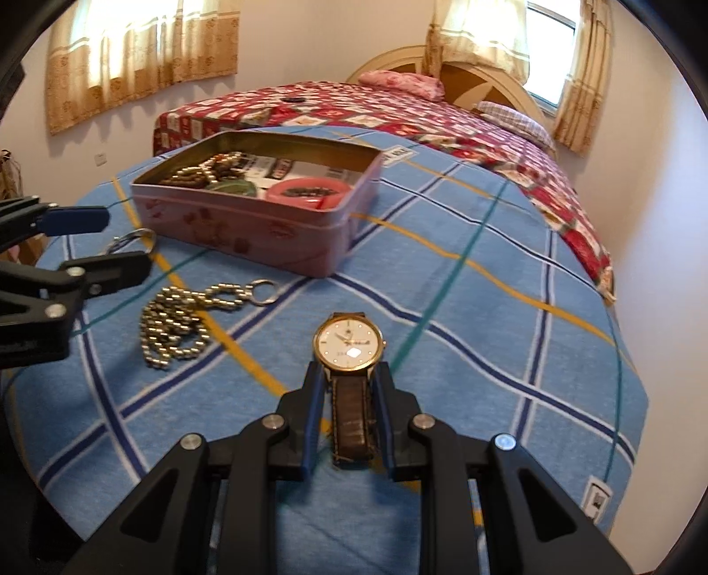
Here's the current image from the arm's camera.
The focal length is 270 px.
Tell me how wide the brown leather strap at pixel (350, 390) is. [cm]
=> Around 1.4 cm across.
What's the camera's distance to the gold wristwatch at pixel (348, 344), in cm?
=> Close to 13.0 cm.
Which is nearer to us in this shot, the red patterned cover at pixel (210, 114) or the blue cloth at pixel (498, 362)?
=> The blue cloth is in front.
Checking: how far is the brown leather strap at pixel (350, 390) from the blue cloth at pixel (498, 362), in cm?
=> 9.1 cm or so.
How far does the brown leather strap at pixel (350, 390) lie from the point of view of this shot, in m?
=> 0.106 m from the camera.
